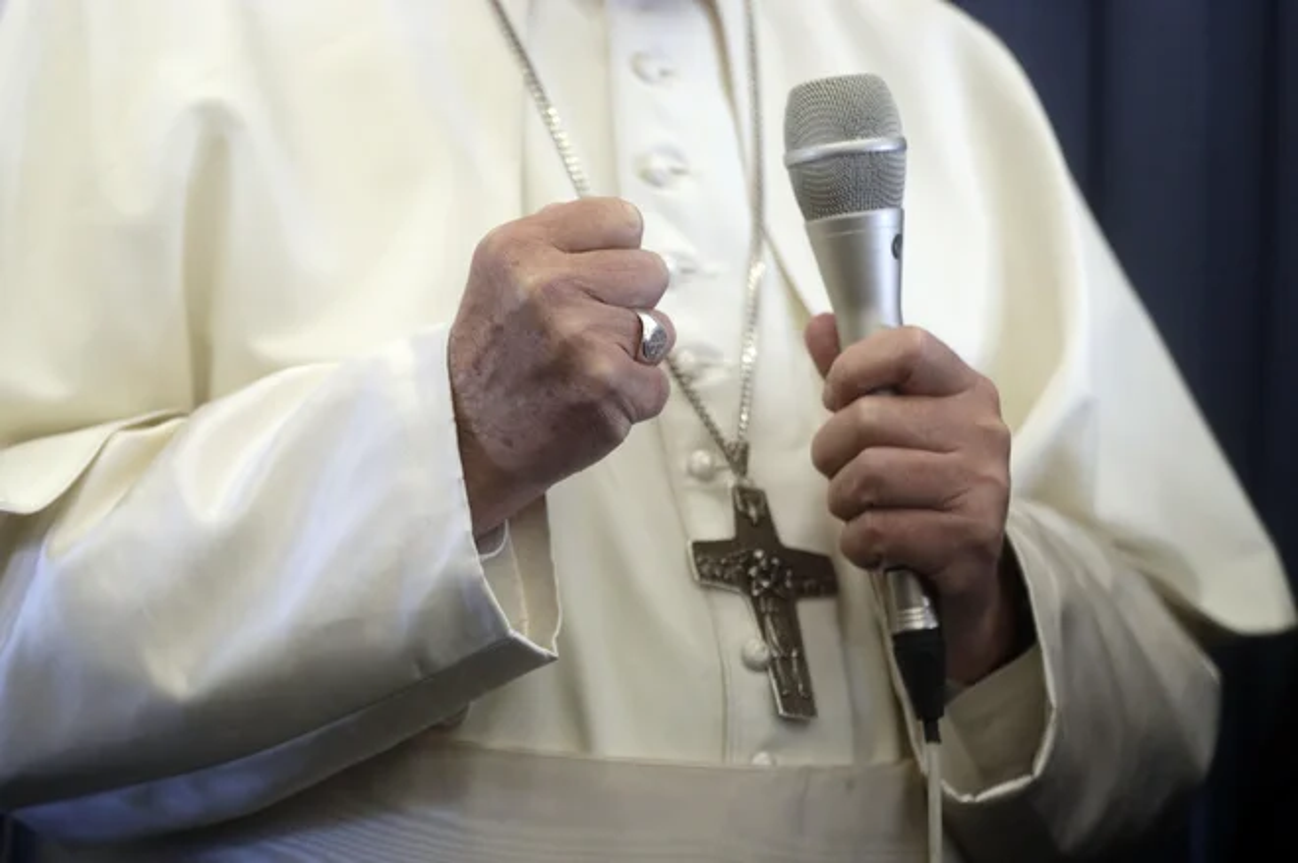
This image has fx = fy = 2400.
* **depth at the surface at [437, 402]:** 83.1 centimeters
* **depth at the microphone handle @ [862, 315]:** 85.5 centimeters
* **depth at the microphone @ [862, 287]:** 85.3 centimeters
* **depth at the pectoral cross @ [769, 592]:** 91.3 centimeters
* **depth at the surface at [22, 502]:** 83.8 centimeters
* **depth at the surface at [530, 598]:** 85.6 centimeters
